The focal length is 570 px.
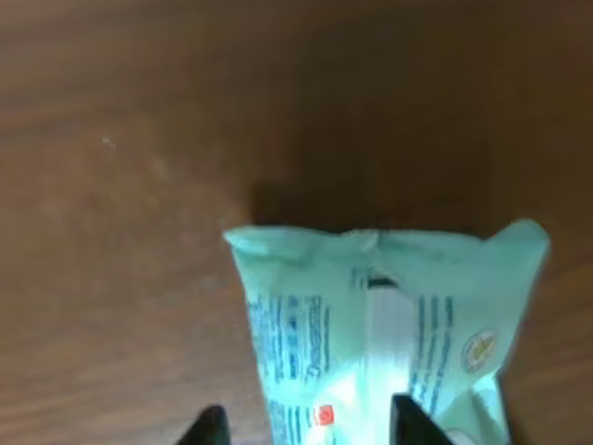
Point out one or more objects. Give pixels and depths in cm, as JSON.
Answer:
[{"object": "packet", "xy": [377, 352], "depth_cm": 14.0}]

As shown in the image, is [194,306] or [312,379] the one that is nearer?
[312,379]

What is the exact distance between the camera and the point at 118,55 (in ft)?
0.58

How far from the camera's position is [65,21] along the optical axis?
17.8 cm

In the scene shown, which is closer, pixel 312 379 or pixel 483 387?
pixel 312 379

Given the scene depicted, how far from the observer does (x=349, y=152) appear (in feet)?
0.56

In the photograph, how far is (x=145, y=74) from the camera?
176 mm

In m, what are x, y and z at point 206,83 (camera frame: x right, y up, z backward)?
(-0.027, 0.042, -0.175)

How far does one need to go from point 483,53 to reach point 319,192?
6.4cm

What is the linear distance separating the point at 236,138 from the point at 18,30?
0.252ft

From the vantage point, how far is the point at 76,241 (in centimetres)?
17.6

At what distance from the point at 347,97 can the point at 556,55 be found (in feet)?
0.21

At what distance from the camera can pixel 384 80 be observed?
17.2cm

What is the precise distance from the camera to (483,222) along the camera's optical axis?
0.556ft

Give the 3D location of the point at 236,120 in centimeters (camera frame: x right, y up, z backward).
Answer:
(-1.8, 3.1, -17.4)

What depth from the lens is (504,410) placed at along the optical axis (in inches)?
6.61

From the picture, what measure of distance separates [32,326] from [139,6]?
10.4cm
